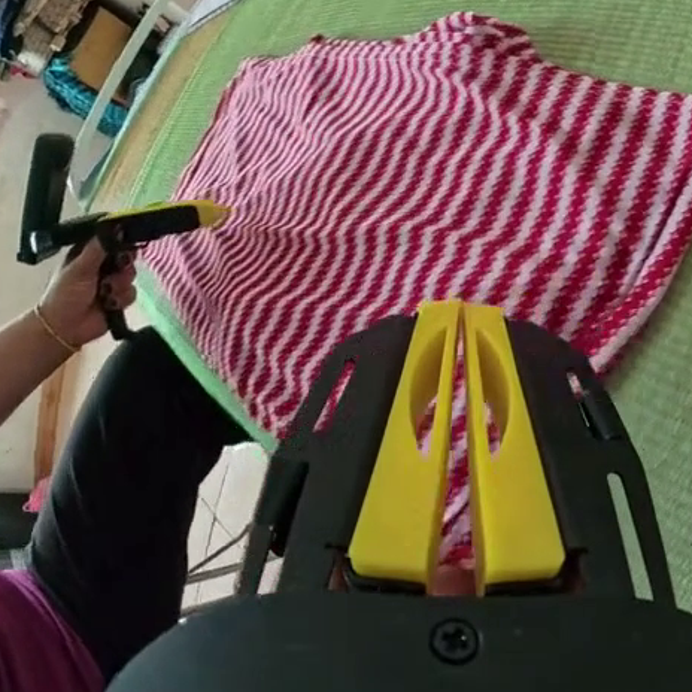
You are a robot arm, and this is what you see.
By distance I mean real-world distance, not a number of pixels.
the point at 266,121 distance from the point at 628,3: 17.7 inches.
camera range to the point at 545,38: 10.7 inches.
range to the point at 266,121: 20.5 inches.
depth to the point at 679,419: 7.5 inches.
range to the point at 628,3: 8.6 inches.
